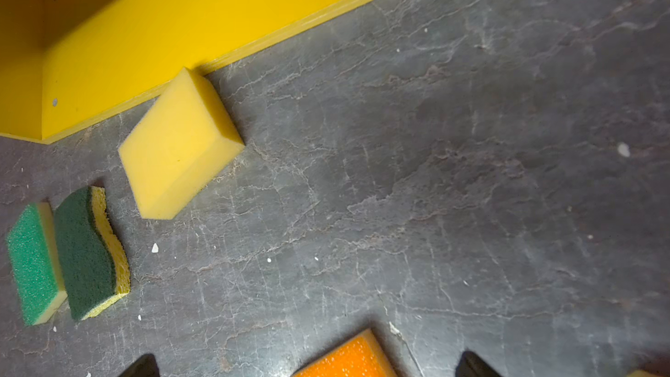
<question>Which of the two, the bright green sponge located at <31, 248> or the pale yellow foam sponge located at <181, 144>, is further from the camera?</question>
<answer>bright green sponge</answer>
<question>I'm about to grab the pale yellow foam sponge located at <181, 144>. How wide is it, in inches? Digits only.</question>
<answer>4.0</answer>
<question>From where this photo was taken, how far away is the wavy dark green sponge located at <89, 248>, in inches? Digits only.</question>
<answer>11.6</answer>
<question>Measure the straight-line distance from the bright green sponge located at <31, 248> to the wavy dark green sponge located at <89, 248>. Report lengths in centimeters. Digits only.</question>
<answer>12.3</answer>
